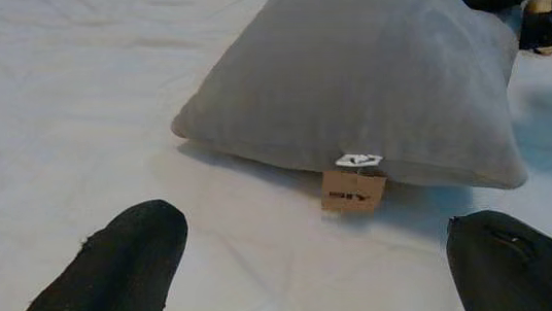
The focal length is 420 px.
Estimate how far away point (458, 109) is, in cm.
25.5
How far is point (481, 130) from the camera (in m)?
0.253
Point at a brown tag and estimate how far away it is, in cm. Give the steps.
Location: (349, 192)
Edges: (322, 189), (383, 193)
Size in the image = sqrt((383 - 322)**2 + (193 - 189)**2) = 61 px
Physical size ~ 4.4 cm
Distance from the camera = focal length * physical size / size in the image = 420 * 4.4 / 61 = 30.3 cm
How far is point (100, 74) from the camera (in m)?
0.499
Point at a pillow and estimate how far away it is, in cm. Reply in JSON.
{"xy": [365, 58], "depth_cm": 27.7}
